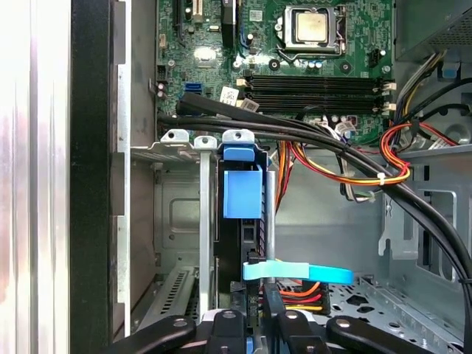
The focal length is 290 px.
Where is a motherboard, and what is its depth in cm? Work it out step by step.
Position in the image: (284, 57)
Edges: (156, 71), (391, 71)
Apparent size = 391 - 156 = 235 px
True size: about 24.3 cm
Distance from the camera = focal length * true size / apparent size = 290 * 24.3 / 235 = 30.0 cm
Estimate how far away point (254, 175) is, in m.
0.158
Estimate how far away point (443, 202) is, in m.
0.250
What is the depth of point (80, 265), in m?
0.139
